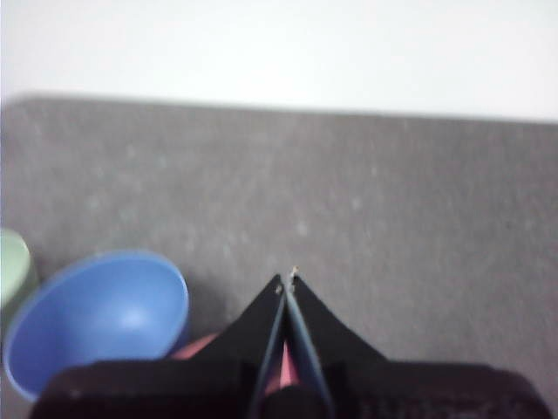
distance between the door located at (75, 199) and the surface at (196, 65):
door not found
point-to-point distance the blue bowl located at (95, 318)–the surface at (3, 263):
5 inches
